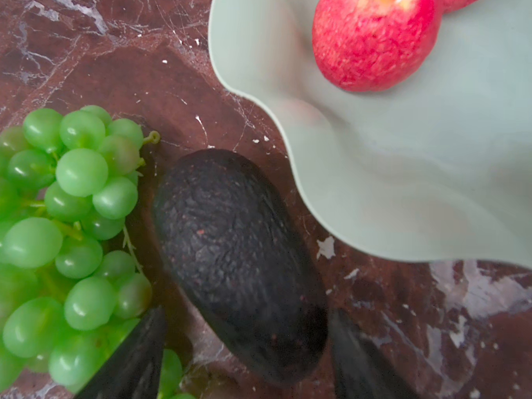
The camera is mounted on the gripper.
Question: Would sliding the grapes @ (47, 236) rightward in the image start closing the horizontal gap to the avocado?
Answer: Yes

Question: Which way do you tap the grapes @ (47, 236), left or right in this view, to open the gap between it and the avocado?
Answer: Left

